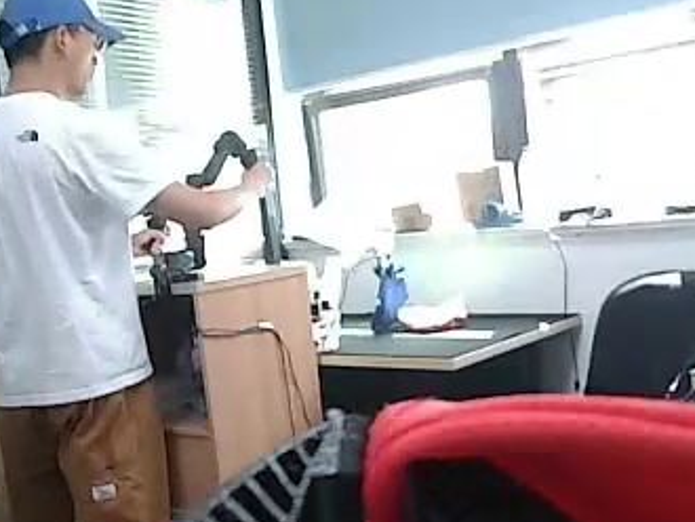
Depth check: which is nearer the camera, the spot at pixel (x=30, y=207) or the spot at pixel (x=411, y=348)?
the spot at pixel (x=30, y=207)
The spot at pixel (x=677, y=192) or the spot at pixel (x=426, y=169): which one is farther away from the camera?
the spot at pixel (x=426, y=169)
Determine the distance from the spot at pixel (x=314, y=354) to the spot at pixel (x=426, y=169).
around 1.02 m
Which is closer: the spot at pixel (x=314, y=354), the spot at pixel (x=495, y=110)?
the spot at pixel (x=314, y=354)
